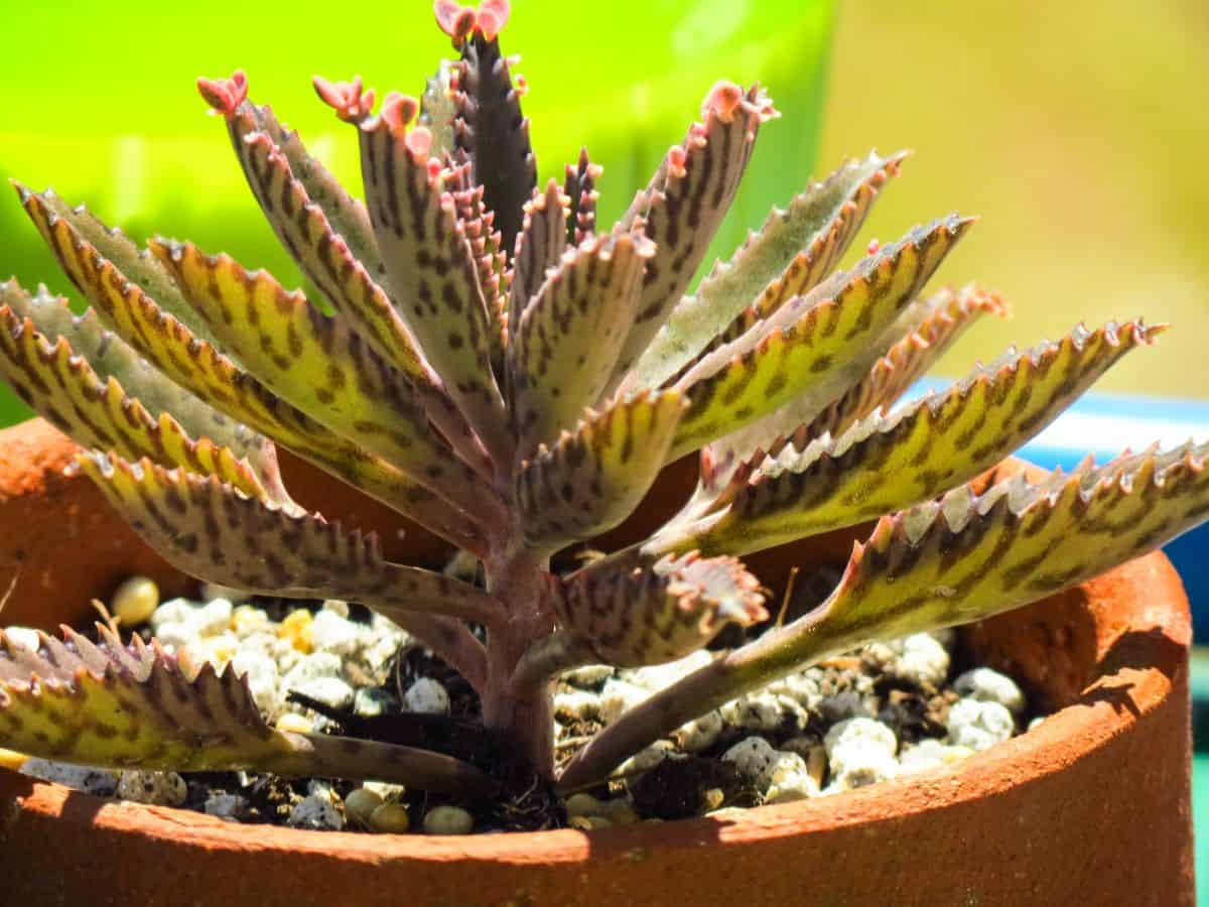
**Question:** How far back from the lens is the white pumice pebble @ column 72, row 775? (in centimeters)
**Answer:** Around 29.2 centimeters.

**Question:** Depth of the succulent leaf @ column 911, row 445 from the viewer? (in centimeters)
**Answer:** Around 27.2 centimeters.

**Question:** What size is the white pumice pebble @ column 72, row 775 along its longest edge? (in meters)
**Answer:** Around 0.011 meters.

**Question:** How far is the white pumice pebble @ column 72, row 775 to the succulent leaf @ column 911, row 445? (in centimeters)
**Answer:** Around 9.8 centimeters.

